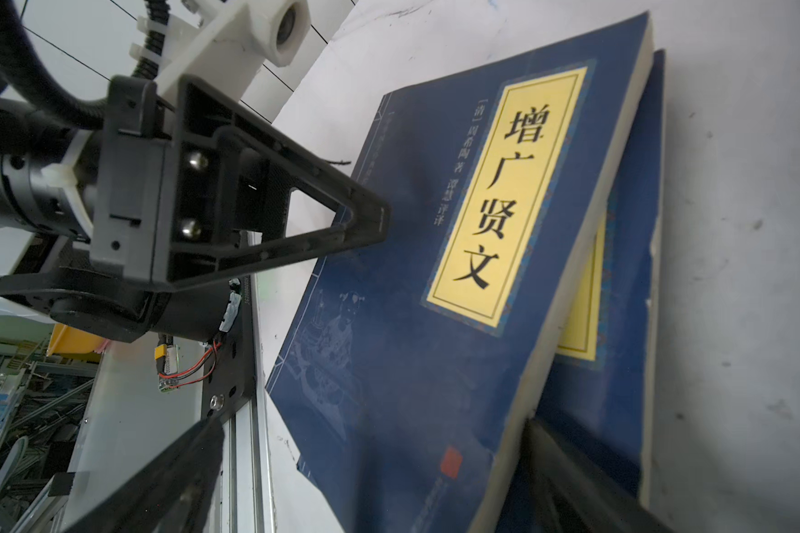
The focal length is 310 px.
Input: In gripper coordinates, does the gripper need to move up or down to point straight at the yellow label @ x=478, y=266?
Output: Up
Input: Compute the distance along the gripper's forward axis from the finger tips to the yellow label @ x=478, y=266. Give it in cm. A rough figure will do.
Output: ~4 cm
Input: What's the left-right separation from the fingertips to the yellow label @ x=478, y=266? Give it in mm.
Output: Right: 38 mm
